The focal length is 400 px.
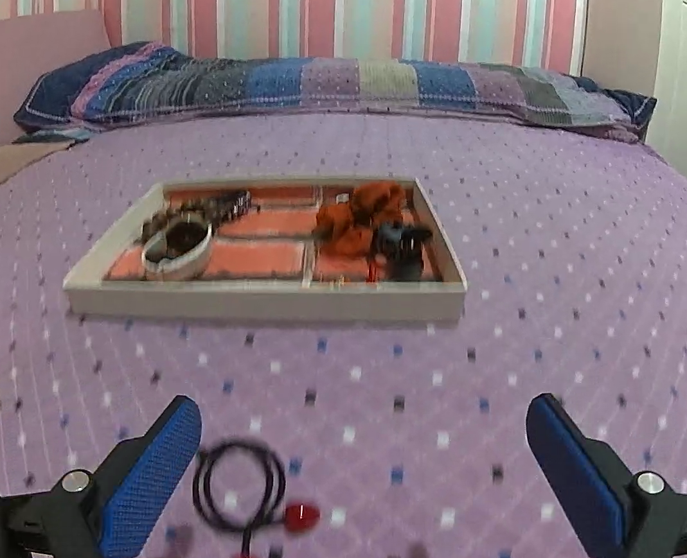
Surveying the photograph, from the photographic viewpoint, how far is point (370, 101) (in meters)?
1.017

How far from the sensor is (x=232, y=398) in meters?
0.230

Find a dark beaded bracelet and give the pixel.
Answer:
[225, 204]

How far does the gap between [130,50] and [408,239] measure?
1.711 meters

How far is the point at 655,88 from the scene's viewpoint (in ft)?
2.908

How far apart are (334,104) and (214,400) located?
3.175ft

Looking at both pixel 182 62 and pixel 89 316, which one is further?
pixel 182 62

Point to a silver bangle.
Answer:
(177,252)

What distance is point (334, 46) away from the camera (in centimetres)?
150.4

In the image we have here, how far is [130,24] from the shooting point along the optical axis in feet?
4.755

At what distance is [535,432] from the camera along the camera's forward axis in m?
0.096

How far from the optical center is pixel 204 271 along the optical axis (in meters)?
0.354

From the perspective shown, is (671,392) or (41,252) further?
(41,252)

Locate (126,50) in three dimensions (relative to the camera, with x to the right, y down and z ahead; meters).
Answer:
(-0.953, -1.000, 1.334)

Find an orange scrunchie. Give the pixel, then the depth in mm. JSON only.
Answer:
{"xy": [357, 220], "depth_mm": 389}

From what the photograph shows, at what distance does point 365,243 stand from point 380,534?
0.263 metres

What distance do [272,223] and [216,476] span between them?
0.304m

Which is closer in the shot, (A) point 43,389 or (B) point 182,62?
(A) point 43,389

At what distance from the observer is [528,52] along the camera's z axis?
4.615ft

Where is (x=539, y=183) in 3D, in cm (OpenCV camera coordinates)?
(31.4, -15.5, 57.2)
